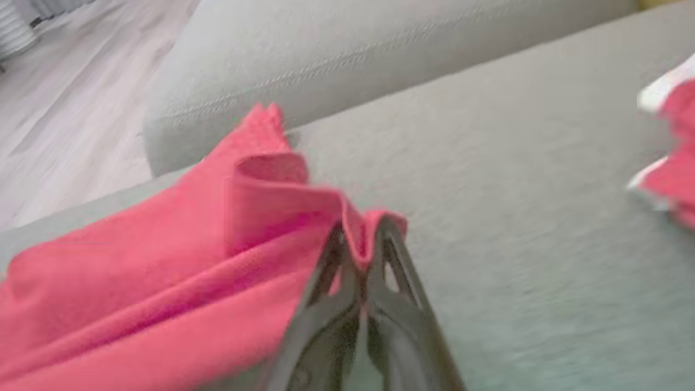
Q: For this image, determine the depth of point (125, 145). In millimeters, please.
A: 1330 millimeters
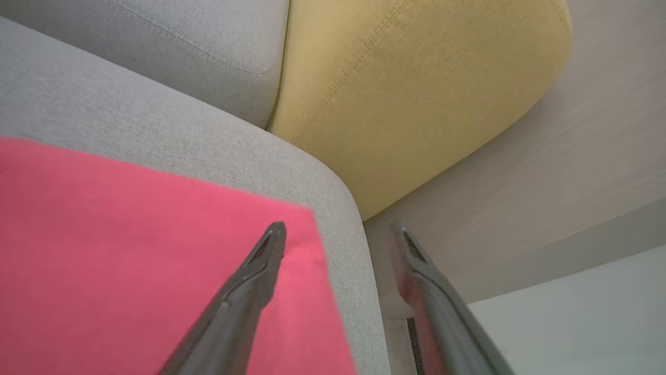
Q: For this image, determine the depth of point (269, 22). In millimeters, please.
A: 501 millimeters
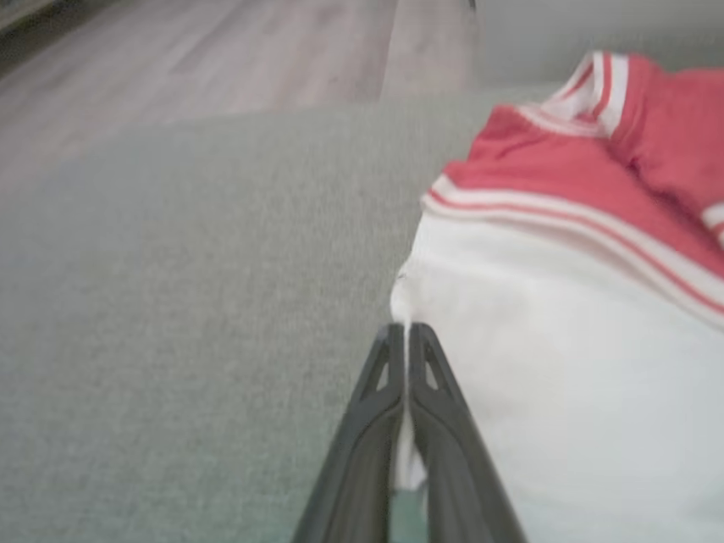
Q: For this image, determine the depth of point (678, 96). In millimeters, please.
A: 169 millimeters
